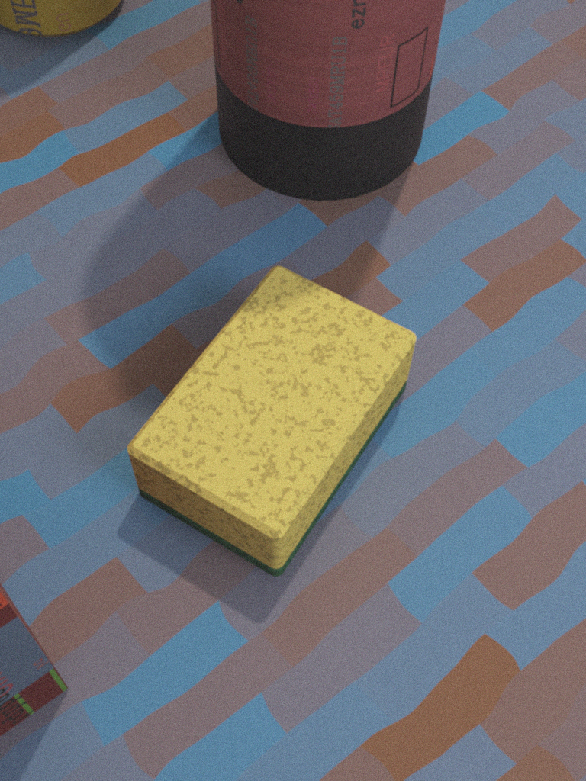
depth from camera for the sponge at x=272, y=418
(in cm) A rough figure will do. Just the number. 30
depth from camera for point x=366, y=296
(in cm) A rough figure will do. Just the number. 37
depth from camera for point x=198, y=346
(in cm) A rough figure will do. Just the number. 36
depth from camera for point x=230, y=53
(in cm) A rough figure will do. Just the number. 36
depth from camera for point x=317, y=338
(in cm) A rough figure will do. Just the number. 32
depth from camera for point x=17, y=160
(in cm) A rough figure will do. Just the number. 41
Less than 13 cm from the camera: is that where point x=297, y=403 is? No.
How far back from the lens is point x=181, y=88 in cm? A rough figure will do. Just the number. 43
